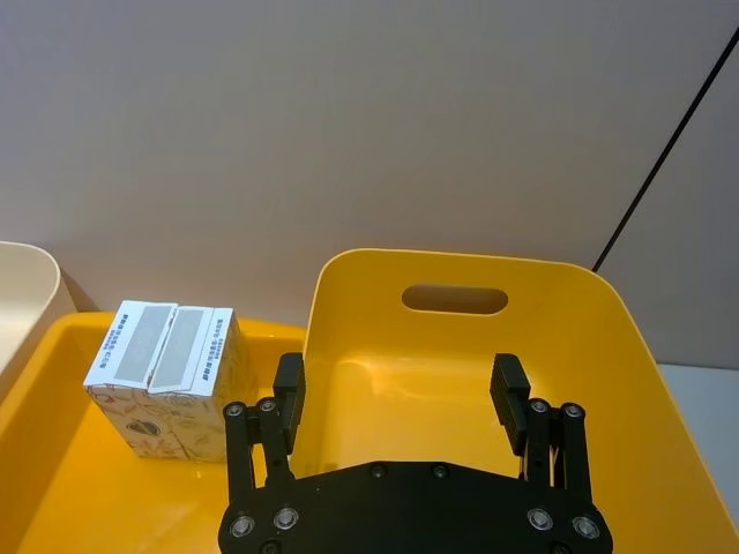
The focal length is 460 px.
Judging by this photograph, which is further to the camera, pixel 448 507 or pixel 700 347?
pixel 700 347

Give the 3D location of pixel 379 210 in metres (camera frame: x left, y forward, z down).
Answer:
(-0.005, 0.304, -0.045)

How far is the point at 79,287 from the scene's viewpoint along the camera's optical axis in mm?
375

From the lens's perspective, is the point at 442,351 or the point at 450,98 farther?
the point at 442,351

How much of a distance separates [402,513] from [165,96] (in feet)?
0.810

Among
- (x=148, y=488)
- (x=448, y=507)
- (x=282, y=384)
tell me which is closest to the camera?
(x=448, y=507)

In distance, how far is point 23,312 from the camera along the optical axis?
1.233ft

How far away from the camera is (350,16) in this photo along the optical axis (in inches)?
8.61

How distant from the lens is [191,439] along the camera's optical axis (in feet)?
0.928

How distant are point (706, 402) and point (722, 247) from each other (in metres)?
0.162

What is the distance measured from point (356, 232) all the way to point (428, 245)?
53mm

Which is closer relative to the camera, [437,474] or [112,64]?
[437,474]

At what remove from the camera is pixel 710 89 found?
234mm

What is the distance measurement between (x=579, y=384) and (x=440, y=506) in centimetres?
26.4

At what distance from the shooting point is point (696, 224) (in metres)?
0.297

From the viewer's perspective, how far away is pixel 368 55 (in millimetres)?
232

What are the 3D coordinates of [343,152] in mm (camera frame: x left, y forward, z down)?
(17, 274, -75)

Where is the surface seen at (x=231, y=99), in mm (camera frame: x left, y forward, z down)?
(78, 253, -99)

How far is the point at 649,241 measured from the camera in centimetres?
31.0

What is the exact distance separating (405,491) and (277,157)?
21.7cm

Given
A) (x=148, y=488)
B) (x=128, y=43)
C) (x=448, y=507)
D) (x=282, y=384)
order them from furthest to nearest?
(x=148, y=488), (x=128, y=43), (x=282, y=384), (x=448, y=507)

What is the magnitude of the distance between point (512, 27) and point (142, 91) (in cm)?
20.0

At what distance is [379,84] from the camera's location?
0.795ft
